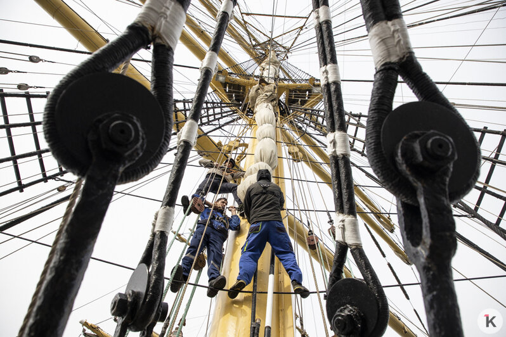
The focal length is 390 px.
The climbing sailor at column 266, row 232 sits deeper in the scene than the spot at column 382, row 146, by 3.14 m.
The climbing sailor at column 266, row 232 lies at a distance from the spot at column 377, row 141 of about 3.28 m.
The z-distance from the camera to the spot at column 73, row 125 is 1.65 m.
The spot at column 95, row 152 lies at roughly 1.62 m from the camera.
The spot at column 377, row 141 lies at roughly 1.76 m from the camera.
